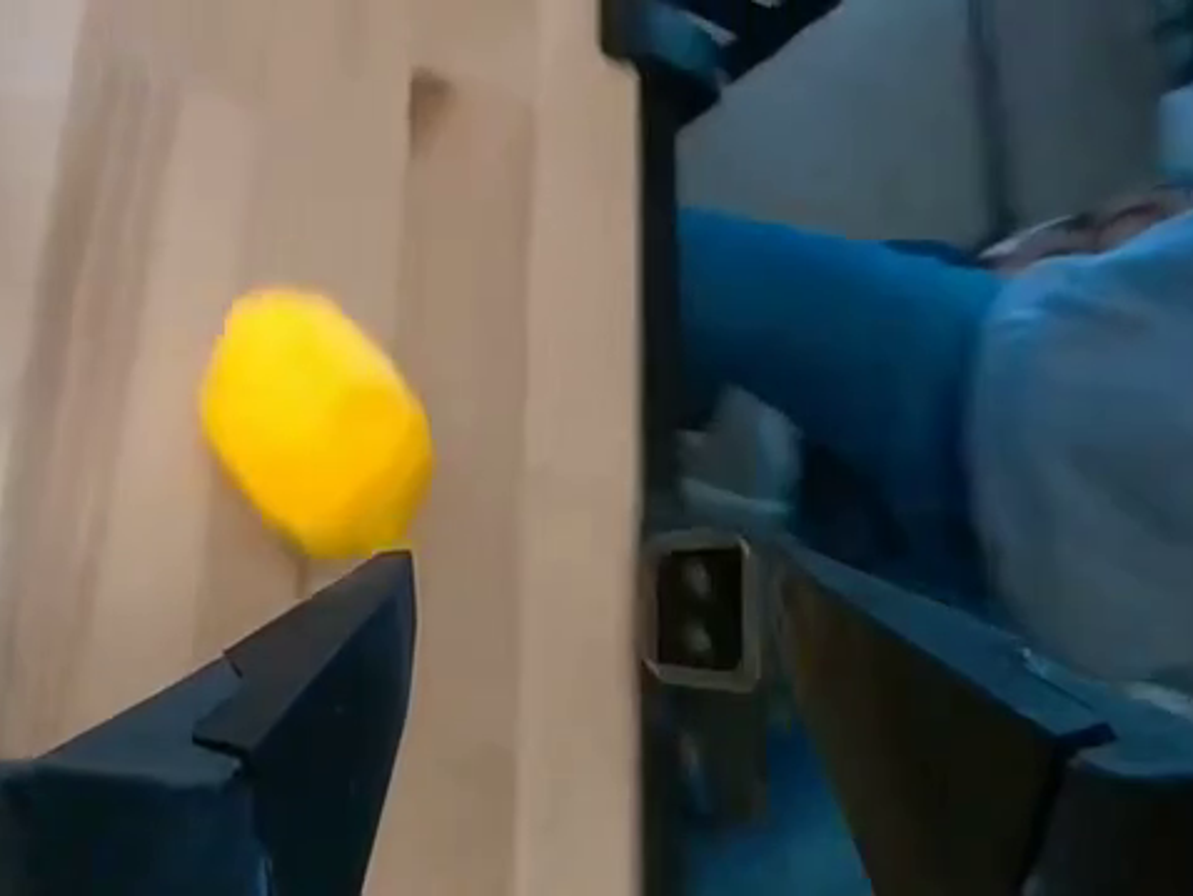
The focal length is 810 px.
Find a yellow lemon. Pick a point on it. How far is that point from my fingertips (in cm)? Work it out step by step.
Where the fingertips would meet: at (593, 598), depth ≈ 11.0 cm
Yellow lemon: at (315, 423), depth ≈ 17.9 cm
Ahead = object depth − fingertip depth = 17.9 − 11.0 = 6.9 cm
Right of the fingertips ≈ -5.5 cm
Down from the fingertips ≈ -2.7 cm
Total distance = √(ahead² + right² + down²) = √(6.9² + (-5.5)² + (-2.7)²) = 9.2 cm
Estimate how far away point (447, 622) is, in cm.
23.6
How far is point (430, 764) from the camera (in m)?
0.23
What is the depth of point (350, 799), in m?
0.08
